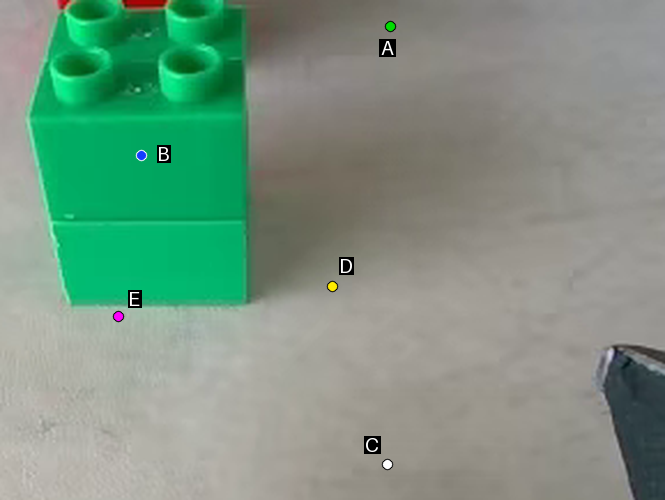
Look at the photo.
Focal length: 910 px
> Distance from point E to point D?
3.7 centimetres.
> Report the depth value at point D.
15.9 centimetres.
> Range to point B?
13.3 centimetres.
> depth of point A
22.0 centimetres.
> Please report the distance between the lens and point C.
13.2 centimetres.
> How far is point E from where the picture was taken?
15.1 centimetres.
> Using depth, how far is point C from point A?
12.1 centimetres.
